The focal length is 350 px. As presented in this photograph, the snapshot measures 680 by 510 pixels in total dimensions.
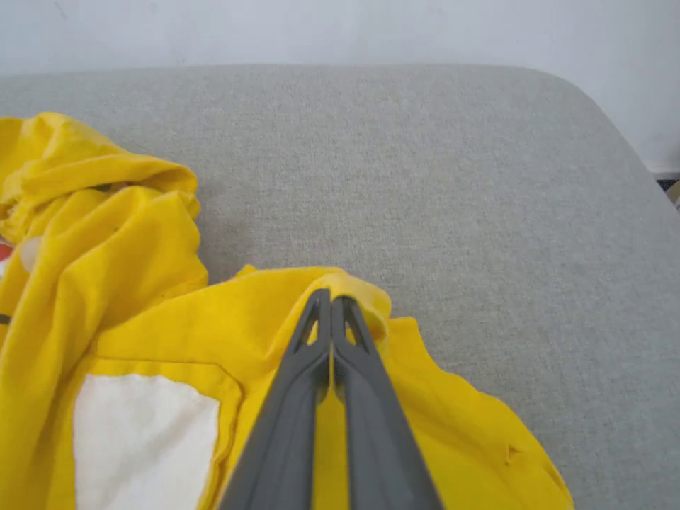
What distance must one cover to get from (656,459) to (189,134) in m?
0.336

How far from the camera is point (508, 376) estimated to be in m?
0.180

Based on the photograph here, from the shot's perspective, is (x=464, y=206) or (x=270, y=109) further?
(x=270, y=109)

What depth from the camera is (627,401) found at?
0.182m

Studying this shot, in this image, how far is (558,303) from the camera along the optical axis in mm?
205

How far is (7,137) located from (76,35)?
1.000 ft

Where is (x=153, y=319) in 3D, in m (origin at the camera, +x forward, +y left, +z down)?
(0.136, 0.074, 0.025)

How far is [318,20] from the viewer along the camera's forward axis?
15.48 inches

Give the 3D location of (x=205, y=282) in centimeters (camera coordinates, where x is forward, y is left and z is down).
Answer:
(16.1, 6.3, 1.3)

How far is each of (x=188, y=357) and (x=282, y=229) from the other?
95 mm

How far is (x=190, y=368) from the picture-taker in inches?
5.30

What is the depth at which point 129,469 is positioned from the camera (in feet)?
0.403

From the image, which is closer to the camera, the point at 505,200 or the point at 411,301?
the point at 411,301

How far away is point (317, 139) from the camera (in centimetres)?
25.4

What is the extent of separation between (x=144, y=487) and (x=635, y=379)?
24.1cm

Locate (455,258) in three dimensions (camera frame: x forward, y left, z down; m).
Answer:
(0.211, -0.069, 0.002)

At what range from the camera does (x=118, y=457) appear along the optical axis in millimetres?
124

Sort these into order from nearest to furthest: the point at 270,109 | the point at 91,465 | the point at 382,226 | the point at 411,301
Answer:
1. the point at 91,465
2. the point at 411,301
3. the point at 382,226
4. the point at 270,109

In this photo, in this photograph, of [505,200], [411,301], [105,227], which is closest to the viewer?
[105,227]

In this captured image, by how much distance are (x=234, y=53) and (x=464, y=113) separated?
0.294 metres

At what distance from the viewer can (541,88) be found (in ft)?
1.090

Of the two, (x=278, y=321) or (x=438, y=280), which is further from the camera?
(x=438, y=280)

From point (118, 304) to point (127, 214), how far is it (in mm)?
41
